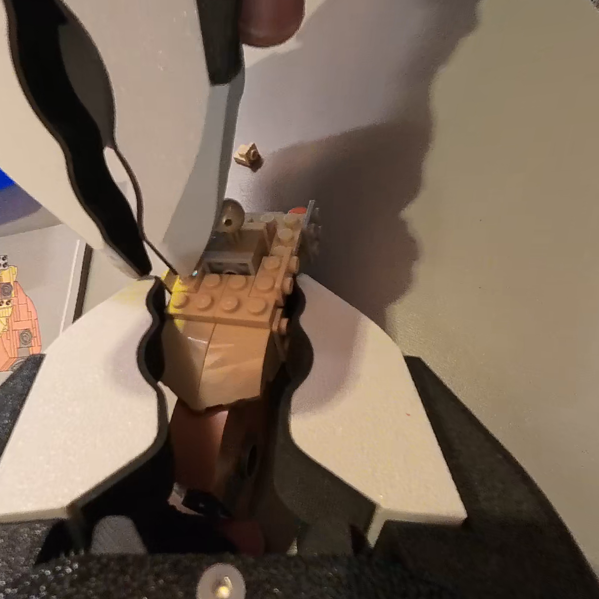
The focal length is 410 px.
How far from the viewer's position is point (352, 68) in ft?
0.681

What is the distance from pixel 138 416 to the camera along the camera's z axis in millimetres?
71

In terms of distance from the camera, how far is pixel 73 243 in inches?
7.65

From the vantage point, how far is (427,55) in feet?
0.660

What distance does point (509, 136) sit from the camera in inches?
6.97

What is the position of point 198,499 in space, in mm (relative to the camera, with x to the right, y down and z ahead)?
(-27, 52, 101)

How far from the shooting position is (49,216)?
0.211 metres

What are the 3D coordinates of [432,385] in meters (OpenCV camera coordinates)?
(0.026, 0.018, 0.090)

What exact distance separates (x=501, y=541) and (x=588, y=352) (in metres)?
0.099

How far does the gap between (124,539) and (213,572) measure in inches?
0.56

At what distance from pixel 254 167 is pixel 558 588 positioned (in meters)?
0.179

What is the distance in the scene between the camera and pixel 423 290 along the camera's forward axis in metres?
0.158

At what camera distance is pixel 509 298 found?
0.152 m

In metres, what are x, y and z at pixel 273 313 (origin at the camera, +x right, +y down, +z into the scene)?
(-0.008, 0.004, 0.110)

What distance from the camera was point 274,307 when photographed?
0.365 ft
